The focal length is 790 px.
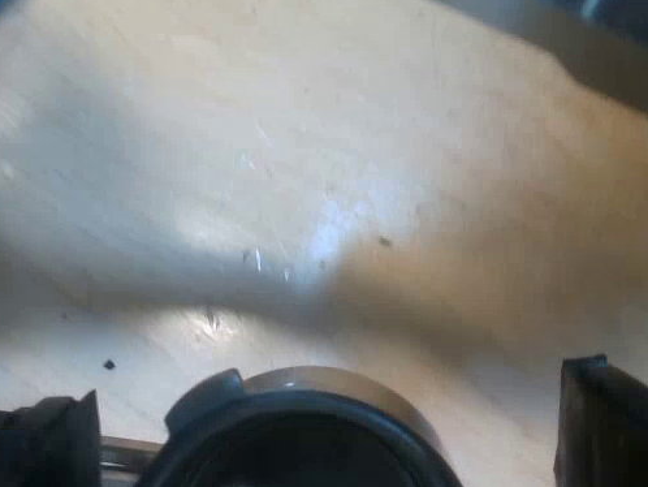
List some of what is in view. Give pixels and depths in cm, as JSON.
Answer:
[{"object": "basket", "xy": [296, 482], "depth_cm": 12.3}]

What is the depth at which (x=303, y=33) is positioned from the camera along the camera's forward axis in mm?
249

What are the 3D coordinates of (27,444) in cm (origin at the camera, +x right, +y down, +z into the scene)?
(-3.3, 2.3, 8.9)

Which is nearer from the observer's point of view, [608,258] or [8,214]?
[608,258]

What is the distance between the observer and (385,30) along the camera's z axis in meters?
0.245

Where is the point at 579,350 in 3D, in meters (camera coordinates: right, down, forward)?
(0.078, 0.033, 0.245)

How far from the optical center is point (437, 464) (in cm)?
11.9

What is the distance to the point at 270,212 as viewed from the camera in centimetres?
25.7

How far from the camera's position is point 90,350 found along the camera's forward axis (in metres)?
0.272

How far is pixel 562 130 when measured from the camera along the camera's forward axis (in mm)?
239

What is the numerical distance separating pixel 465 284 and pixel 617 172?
0.181 feet

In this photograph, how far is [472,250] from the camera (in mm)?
247

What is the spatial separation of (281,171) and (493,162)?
0.217 ft

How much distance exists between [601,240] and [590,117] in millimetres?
36

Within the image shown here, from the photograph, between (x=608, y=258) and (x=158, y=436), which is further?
(x=158, y=436)

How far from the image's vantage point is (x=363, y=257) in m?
0.253

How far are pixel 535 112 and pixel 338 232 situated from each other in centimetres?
6.9
